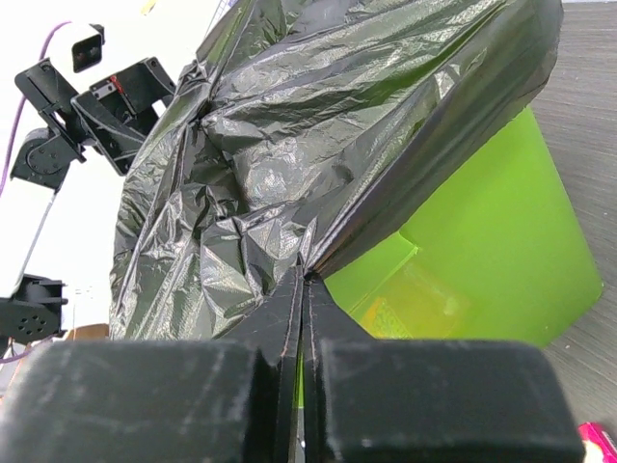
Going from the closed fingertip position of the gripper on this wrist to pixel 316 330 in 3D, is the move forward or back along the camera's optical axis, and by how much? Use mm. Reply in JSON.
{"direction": "back", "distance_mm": 63}

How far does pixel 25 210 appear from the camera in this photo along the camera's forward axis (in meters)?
0.507

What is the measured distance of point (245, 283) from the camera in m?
0.165

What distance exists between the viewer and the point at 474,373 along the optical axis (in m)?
0.033

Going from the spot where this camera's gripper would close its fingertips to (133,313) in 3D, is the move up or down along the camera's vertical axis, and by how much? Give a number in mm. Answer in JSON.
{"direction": "down", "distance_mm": 31}

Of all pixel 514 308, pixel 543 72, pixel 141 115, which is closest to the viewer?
pixel 543 72

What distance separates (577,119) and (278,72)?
17.44 inches

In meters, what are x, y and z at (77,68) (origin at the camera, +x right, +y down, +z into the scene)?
(-0.273, -0.191, 0.439)

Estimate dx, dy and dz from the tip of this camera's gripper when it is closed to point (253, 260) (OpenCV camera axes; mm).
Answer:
(-22, -5, 17)

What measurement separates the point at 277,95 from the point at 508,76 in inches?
4.35

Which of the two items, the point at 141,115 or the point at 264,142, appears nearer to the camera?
the point at 264,142

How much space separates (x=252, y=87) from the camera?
0.749 ft

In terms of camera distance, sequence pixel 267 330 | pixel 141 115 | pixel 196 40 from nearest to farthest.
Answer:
pixel 267 330
pixel 141 115
pixel 196 40

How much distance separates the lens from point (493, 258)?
0.252 metres

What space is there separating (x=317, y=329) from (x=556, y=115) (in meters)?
0.548

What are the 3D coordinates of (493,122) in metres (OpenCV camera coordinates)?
(0.075, -0.044, 0.153)

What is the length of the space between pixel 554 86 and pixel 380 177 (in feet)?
1.697

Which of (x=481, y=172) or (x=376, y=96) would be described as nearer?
(x=376, y=96)

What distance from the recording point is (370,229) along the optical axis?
0.141m

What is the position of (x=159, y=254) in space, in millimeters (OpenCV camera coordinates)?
(-92, 14, 231)

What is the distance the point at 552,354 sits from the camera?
0.400 metres

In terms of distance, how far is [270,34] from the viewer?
28.3 centimetres

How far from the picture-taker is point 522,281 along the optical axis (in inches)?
11.44

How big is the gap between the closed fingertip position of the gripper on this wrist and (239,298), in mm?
34

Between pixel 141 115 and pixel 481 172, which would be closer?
pixel 481 172

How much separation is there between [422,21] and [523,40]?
4.0 cm

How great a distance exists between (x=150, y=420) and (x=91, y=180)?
109.5cm
